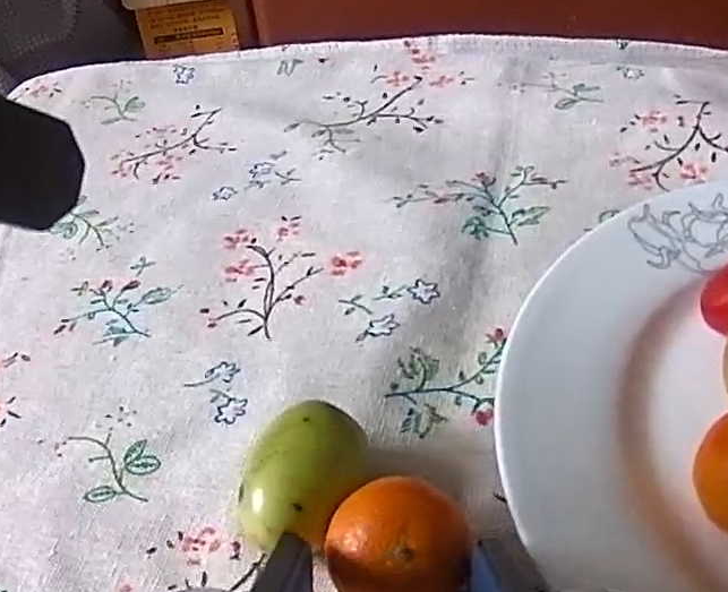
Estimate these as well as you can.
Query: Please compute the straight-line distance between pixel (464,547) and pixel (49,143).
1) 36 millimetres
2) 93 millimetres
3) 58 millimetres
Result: 2
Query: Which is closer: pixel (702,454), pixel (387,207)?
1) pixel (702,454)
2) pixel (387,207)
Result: 1
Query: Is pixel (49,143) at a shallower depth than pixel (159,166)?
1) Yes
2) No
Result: 1
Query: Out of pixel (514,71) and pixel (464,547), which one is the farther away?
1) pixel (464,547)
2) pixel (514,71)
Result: 2
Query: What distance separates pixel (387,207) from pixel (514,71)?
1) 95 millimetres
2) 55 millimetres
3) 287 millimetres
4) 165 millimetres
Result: 1
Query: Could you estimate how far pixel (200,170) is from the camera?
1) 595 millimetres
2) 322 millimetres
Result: 2
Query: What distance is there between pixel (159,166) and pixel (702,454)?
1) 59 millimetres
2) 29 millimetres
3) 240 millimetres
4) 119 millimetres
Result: 3
